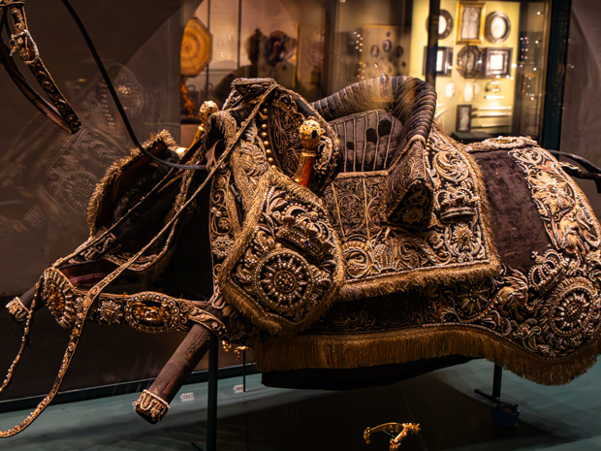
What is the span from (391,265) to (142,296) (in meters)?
0.78

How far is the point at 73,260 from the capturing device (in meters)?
2.61

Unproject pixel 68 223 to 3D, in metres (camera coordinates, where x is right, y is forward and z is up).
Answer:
(-0.96, 3.21, 0.01)

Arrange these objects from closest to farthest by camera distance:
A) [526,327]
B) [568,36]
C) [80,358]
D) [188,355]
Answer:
[188,355] → [526,327] → [80,358] → [568,36]

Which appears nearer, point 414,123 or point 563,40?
point 414,123

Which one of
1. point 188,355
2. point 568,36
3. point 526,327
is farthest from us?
point 568,36

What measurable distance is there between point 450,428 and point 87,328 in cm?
159

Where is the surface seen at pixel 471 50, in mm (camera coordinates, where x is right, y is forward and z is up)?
(804, 3738, 822)

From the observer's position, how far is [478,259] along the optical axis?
2.59m

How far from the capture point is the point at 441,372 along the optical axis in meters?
3.66

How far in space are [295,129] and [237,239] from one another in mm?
430

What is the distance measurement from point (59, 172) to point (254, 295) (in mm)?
1319

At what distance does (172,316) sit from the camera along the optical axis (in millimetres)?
2340

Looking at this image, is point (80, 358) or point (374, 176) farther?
point (80, 358)

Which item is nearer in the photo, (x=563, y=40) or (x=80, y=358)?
(x=80, y=358)

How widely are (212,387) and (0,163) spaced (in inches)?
48.0

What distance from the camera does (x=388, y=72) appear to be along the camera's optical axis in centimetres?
360

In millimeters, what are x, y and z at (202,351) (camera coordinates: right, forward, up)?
(-284, 2264, -364)

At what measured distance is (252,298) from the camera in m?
2.23

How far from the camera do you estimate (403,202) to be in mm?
2529

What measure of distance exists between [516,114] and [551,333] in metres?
1.60

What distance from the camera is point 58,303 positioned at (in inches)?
96.9

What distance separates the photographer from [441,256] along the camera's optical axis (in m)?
2.55
